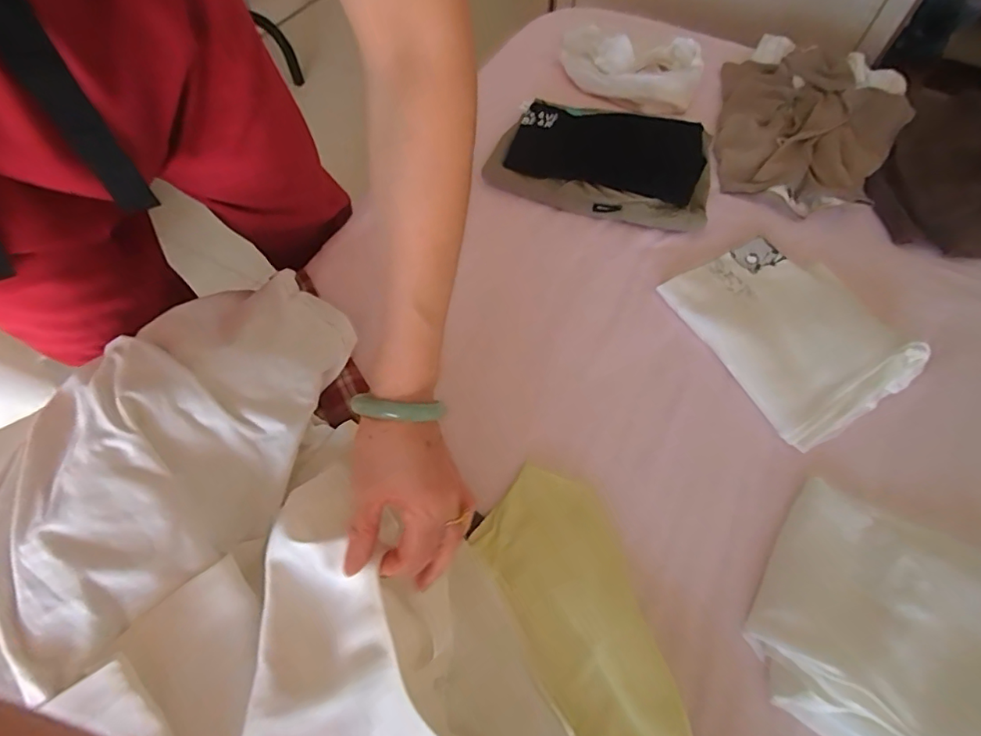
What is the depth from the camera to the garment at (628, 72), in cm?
77.9
